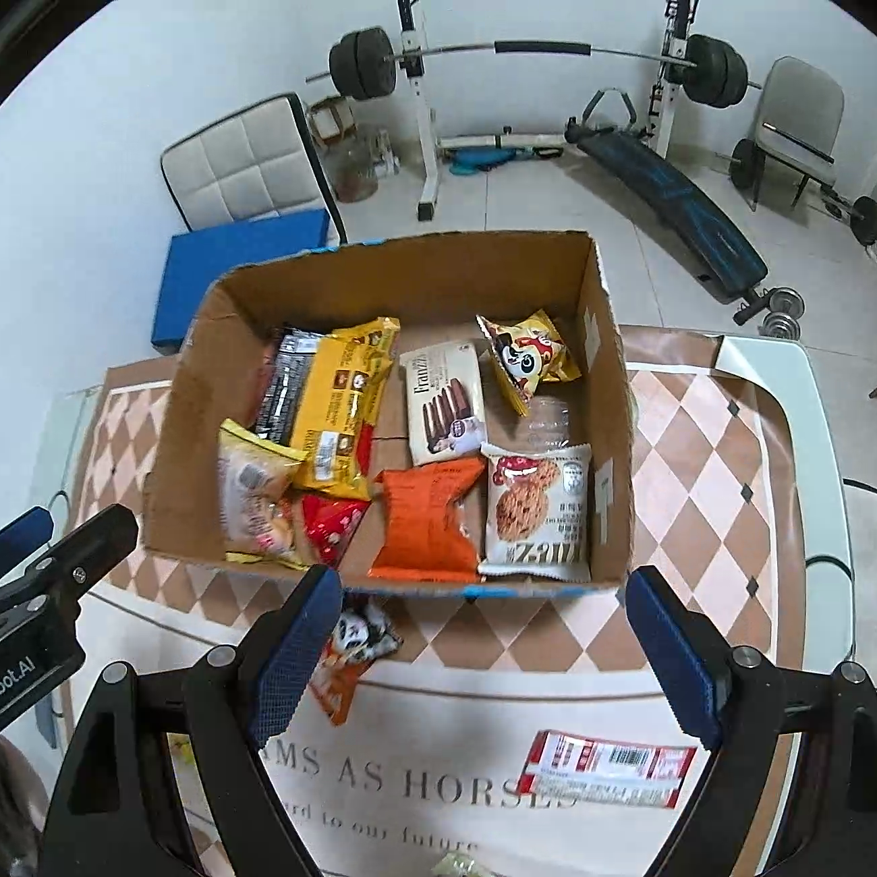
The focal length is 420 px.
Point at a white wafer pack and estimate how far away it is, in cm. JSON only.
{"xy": [445, 399], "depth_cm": 32.6}
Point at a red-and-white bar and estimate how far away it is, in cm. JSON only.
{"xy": [610, 770], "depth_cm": 24.7}
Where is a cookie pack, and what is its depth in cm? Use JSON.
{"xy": [540, 513], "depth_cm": 28.7}
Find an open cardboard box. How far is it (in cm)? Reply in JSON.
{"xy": [607, 405], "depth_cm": 26.9}
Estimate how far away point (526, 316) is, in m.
0.38
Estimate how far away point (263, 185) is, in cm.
69.1
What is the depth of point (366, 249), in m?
0.30
